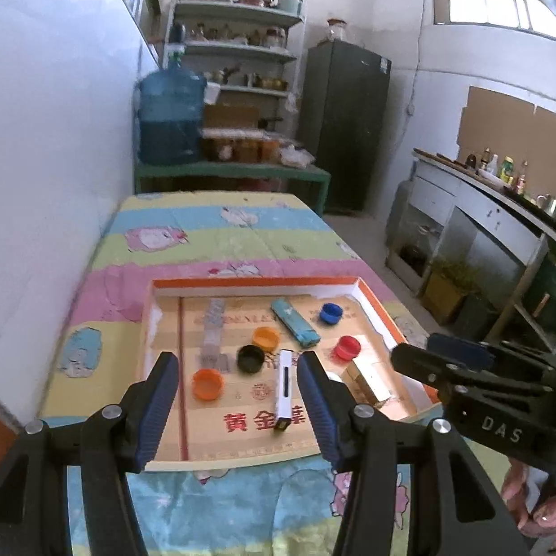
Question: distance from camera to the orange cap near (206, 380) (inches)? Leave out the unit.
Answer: 10.0

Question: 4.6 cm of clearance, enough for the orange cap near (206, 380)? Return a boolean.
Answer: true

